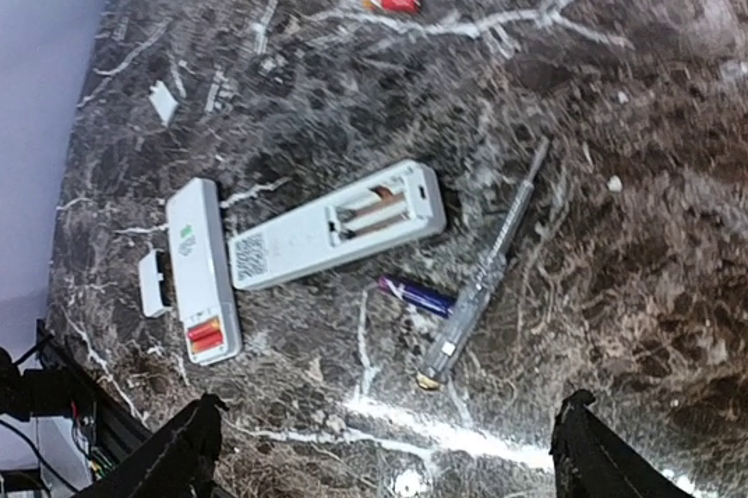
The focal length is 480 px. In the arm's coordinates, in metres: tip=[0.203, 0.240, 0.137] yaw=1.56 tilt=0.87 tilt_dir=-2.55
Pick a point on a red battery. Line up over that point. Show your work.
Red battery: at (408, 3)
Going straight down, the gripper lands at: (547, 361)
Gap right in the picture: about -0.063 m
Gap up in the picture: about 0.201 m
Picture right, in the arm's axes = (cos(yaw), sin(yaw)) = (cos(1.56), sin(1.56)) = (0.011, 1.000)
Picture up, in the arm's axes = (-sin(yaw), cos(yaw)) = (-1.000, 0.011)
Move = gap right * picture right + gap up * picture up = -0.063 * (0.011, 1.000) + 0.201 * (-1.000, 0.011) = (-0.202, -0.061) m
Goal = tip + move = (0.203, 0.240) + (-0.202, -0.061) = (0.001, 0.179) m
Distance to move = sqrt((-0.202)^2 + (-0.061)^2) = 0.211 m
Lined up before moving (within 0.02 m)? 0.211 >= 0.02, so no
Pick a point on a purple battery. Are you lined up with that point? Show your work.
Purple battery: at (408, 292)
Going straight down, the gripper lands at: (547, 361)
Gap right in the picture: about -0.067 m
Gap up in the picture: about 0.035 m
Picture right, in the arm's axes = (cos(yaw), sin(yaw)) = (cos(1.56), sin(1.56)) = (0.011, 1.000)
Picture up, in the arm's axes = (-sin(yaw), cos(yaw)) = (-1.000, 0.011)
Move = gap right * picture right + gap up * picture up = -0.067 * (0.011, 1.000) + 0.035 * (-1.000, 0.011) = (-0.036, -0.067) m
Goal = tip + move = (0.203, 0.240) + (-0.036, -0.067) = (0.167, 0.173) m
Distance to move = sqrt((-0.036)^2 + (-0.067)^2) = 0.076 m
Lined up (within 0.02 m)? 0.076 >= 0.02, so no
